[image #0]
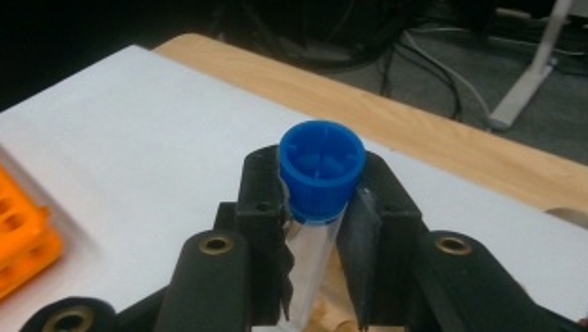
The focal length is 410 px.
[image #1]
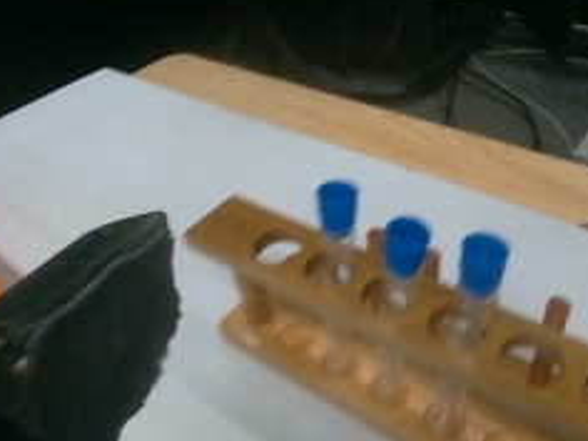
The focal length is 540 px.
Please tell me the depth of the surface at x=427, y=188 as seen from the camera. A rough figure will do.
0.40 meters
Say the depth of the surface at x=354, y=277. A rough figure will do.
0.23 meters
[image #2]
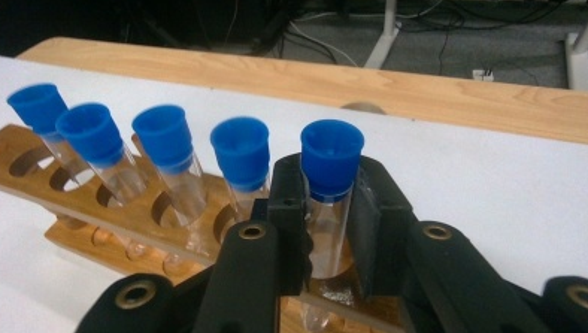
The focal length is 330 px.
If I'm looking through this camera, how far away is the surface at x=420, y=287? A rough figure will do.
0.07 meters
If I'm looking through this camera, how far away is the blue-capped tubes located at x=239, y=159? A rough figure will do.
0.09 meters
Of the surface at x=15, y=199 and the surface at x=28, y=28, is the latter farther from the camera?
yes
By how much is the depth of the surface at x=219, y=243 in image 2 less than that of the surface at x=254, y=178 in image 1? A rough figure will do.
0.32 meters
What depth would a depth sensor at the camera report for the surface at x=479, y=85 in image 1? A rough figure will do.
1.74 meters
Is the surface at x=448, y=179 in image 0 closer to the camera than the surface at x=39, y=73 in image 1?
yes
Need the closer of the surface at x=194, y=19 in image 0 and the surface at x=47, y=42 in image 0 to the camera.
the surface at x=47, y=42 in image 0
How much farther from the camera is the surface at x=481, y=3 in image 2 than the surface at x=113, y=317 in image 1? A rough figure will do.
1.62 meters
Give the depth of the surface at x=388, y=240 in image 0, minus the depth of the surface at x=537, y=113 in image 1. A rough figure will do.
-1.49 meters
